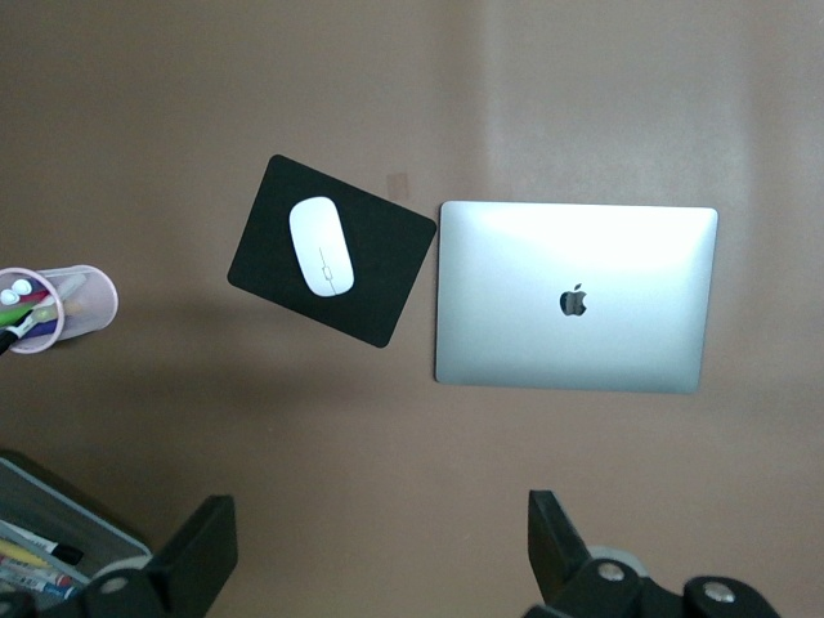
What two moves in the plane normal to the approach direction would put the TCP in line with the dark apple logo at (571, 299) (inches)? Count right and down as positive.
+7.3, -1.7

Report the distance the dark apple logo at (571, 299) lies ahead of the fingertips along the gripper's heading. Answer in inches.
15.9

